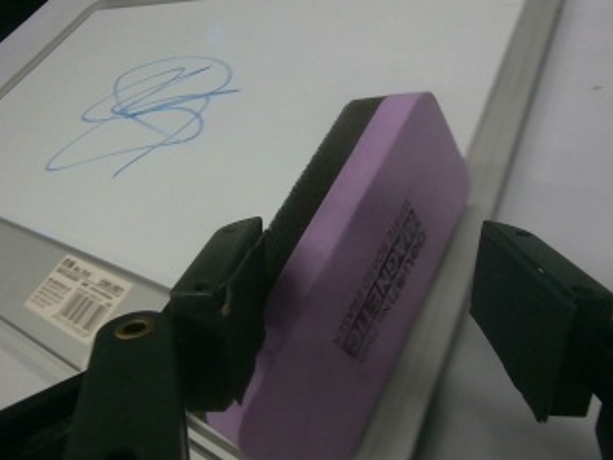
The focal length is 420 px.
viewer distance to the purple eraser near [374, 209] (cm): 9.9
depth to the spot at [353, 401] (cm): 10.1
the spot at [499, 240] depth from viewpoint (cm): 8.8
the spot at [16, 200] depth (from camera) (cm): 28.5
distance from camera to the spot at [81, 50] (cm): 39.1
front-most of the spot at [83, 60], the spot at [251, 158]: spot at [251, 158]
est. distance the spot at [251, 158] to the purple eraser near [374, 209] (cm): 13.3
